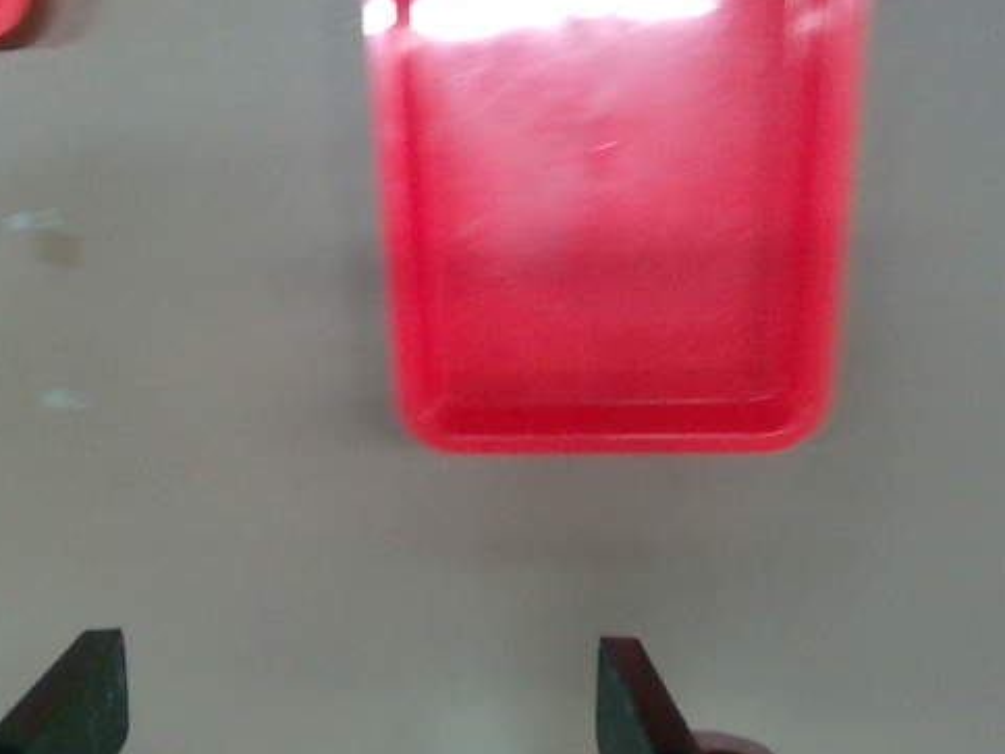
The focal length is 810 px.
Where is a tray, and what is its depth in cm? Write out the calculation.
Pixel: (605, 171)
Edge pixels: (378, 156), (854, 156)
Span in the image = 854 - 378 = 476 px
Physical span: about 26.6 cm
Distance from the camera = focal length * physical span / span in the image = 810 * 26.6 / 476 = 45.3 cm
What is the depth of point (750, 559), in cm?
54.7
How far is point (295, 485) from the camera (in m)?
0.581
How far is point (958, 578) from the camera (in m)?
0.530
